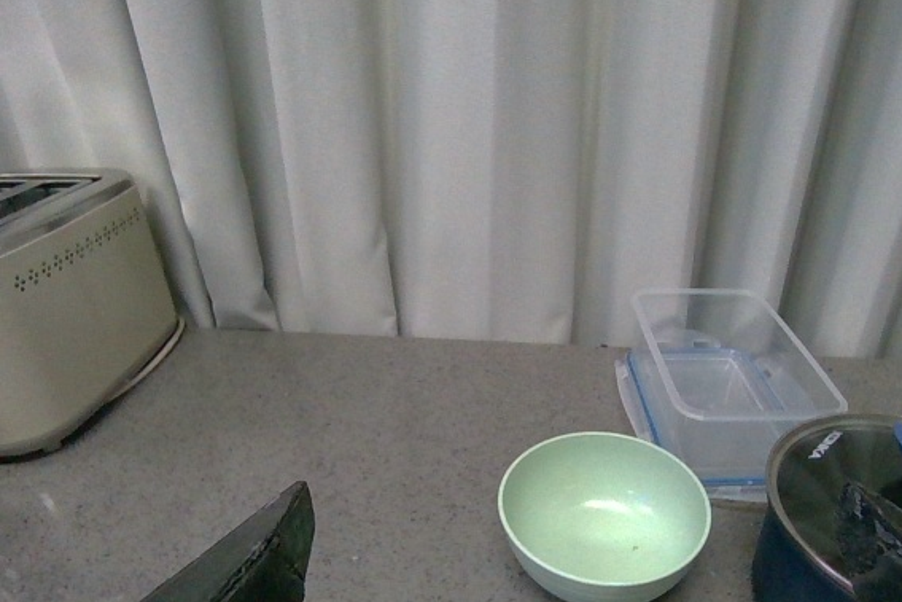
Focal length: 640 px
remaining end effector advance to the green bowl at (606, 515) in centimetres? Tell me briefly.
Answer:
25.7 centimetres ahead.
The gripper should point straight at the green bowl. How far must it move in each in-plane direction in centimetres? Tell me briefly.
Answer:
Approximately 6.0 centimetres to the right and 25.4 centimetres down.
